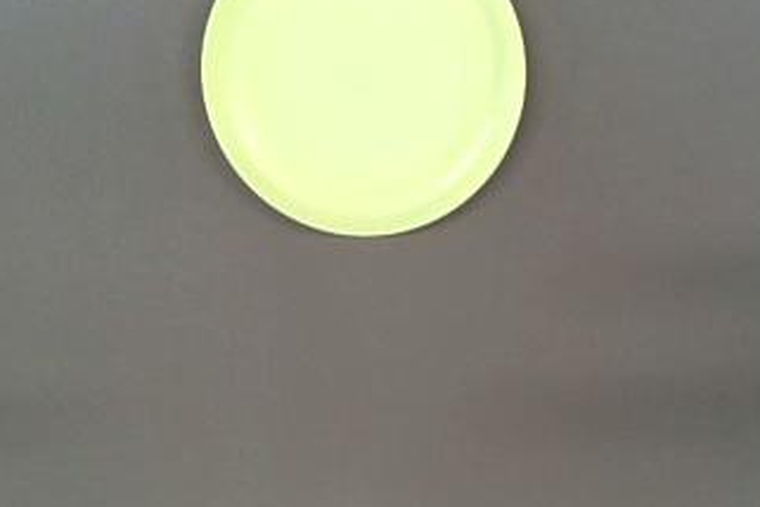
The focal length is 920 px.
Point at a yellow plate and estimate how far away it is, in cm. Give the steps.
Location: (365, 53)
Edges: (202, 71), (524, 71)
Span in pixels = 524 - 202 = 322 px
Actual span ≈ 18.4 cm
Distance from the camera = focal length * actual span / span in pixels = 920 * 18.4 / 322 = 52.6 cm
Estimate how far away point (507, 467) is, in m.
0.605
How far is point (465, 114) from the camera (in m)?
0.538
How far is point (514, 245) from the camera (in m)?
0.564
